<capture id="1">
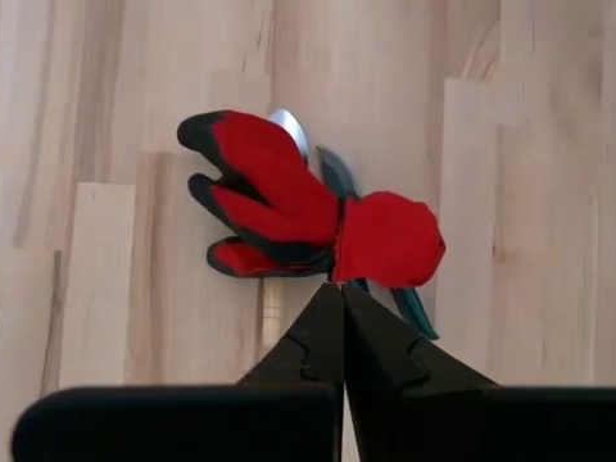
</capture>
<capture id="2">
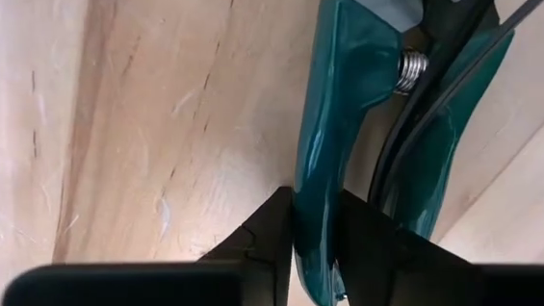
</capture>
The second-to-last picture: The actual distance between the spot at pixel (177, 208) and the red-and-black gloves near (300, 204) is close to 0.111 meters.
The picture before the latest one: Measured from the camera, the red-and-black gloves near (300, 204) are 0.243 meters away.
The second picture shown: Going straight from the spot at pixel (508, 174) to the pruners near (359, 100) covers 0.077 meters.
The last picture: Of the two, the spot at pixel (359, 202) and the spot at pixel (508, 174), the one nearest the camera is the spot at pixel (359, 202).
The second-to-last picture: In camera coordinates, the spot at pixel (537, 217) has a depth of 0.338 meters.
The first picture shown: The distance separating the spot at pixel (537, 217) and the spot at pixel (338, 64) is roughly 0.202 meters.
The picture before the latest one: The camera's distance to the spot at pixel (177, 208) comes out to 0.305 meters.
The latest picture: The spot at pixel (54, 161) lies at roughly 0.101 meters from the camera.
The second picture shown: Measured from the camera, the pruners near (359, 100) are 0.074 meters away.
